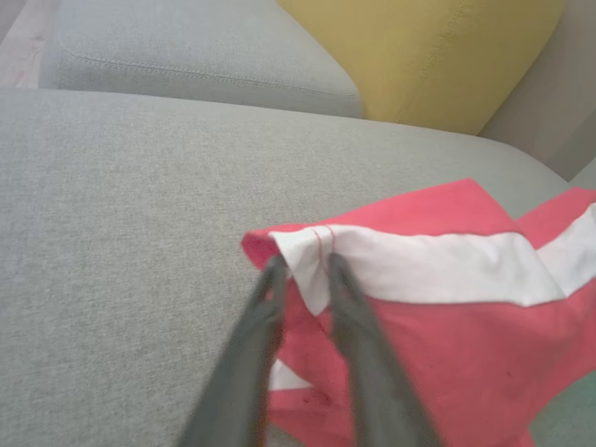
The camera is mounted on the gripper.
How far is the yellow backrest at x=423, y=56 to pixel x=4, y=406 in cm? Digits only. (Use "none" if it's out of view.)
70.8
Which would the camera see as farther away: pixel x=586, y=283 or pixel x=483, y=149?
pixel x=483, y=149
